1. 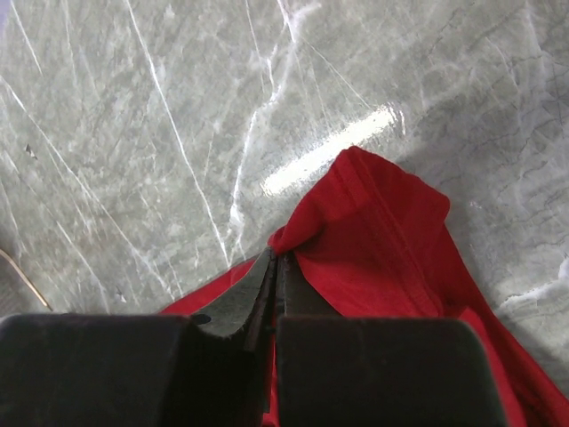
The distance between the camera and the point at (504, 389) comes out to 19.0 cm.
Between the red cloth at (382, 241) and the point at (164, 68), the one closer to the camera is the red cloth at (382, 241).
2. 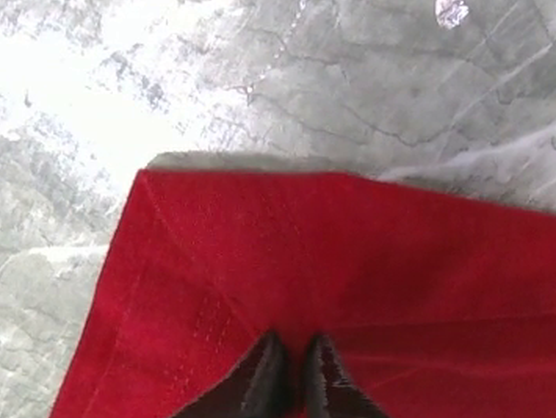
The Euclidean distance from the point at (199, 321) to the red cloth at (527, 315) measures 8.0 cm.
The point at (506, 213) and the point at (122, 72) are 8.8 cm apart.
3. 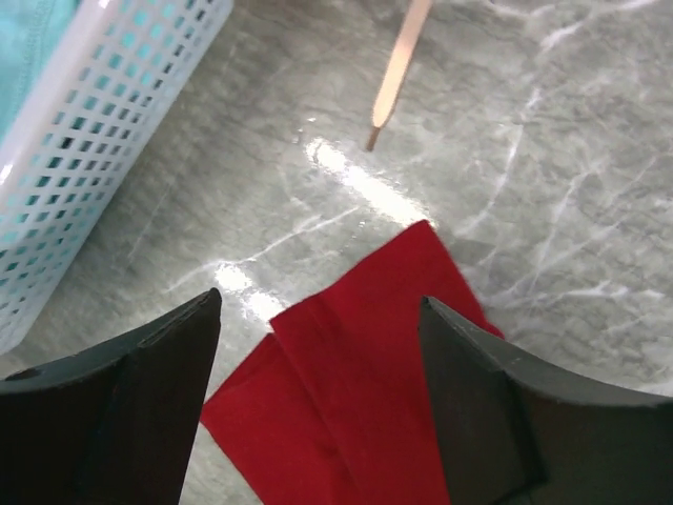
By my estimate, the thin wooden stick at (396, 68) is 22.3 cm from the camera.
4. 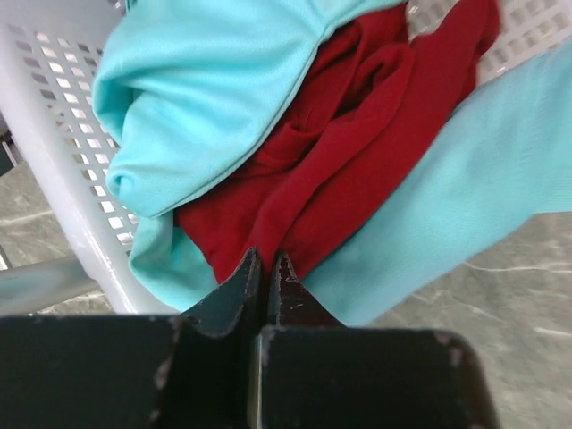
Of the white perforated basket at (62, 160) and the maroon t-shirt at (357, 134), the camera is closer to the maroon t-shirt.
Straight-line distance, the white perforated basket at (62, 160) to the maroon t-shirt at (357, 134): 15.4 cm.
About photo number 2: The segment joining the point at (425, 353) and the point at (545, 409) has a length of 3.8 cm.
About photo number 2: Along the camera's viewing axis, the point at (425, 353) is 14.7 cm out.
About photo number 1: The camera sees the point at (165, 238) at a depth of 32.1 cm.
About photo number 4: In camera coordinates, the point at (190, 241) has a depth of 19.6 cm.
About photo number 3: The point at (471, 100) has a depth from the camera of 21.6 cm.
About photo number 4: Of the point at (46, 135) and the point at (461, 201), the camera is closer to the point at (461, 201).
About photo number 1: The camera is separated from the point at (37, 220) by 45.0 cm.
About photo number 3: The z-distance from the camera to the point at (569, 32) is 20.5 cm.
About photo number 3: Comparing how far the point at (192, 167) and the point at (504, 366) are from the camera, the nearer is the point at (504, 366).
